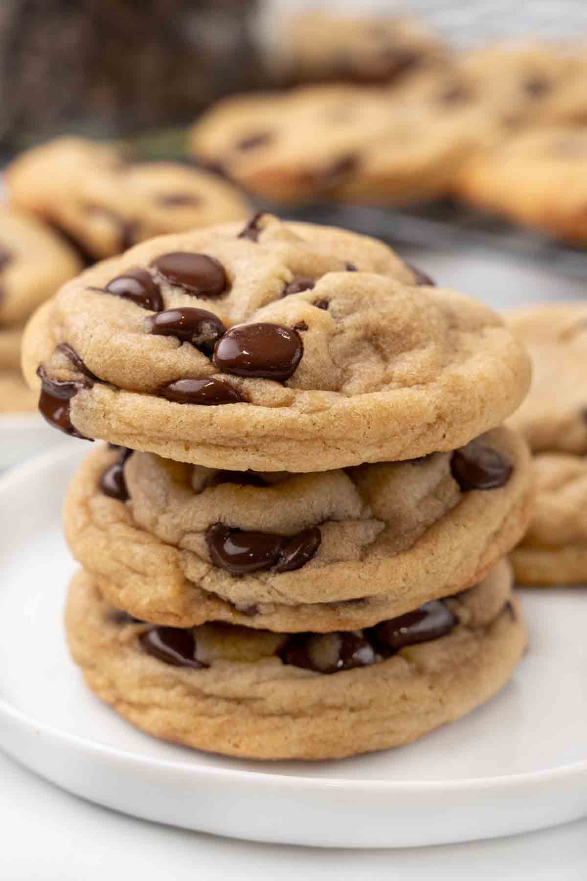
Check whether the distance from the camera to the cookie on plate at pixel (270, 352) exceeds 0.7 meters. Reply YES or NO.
NO
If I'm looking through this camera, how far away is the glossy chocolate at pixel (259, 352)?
From the viewpoint of this photo, the glossy chocolate at pixel (259, 352) is 0.270 meters away.
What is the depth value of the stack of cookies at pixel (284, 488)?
From the viewpoint of this photo, the stack of cookies at pixel (284, 488) is 0.289 meters away.
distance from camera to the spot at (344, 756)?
The distance between the lens and the spot at (344, 756) is 0.288 meters.
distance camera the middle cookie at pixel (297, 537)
The depth of the middle cookie at pixel (297, 537) is 0.285 meters.
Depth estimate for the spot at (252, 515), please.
From the lens, the spot at (252, 515) is about 0.287 meters away.
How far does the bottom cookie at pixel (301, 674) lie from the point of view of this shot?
Looking through the camera, the bottom cookie at pixel (301, 674) is about 0.294 meters away.
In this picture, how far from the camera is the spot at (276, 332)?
The camera sees the spot at (276, 332) at a depth of 0.273 meters.
